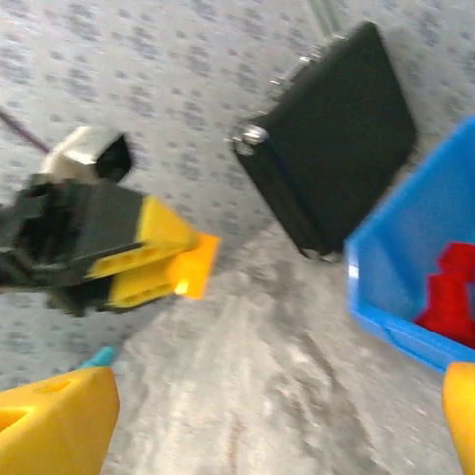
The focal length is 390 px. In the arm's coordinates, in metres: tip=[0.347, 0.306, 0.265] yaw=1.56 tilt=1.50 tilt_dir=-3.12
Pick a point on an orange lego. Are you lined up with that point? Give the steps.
Orange lego: at (196, 265)
Where the gripper would land if lowered vertically: below the image
Error right in the image ≈ -0.070 m
Error up in the image ≈ 0.135 m
Image right, in the arm's axes = (cos(yaw), sin(yaw)) = (cos(1.56), sin(1.56)) = (0.011, 1.000)
Image up, in the arm's axes = (-sin(yaw), cos(yaw)) = (-1.000, 0.011)
Move = error right × image right + error up × image up = -0.070 × (0.011, 1.000) + 0.135 × (-1.000, 0.011) = (-0.136, -0.069) m
Target = tip + move = (0.347, 0.306) + (-0.136, -0.069) = (0.211, 0.237) m
Length of the move = √((-0.136)² + (-0.069)²) = 0.153 m
Lined up (within 0.02 m)? 0.153 ≥ 0.02, so no
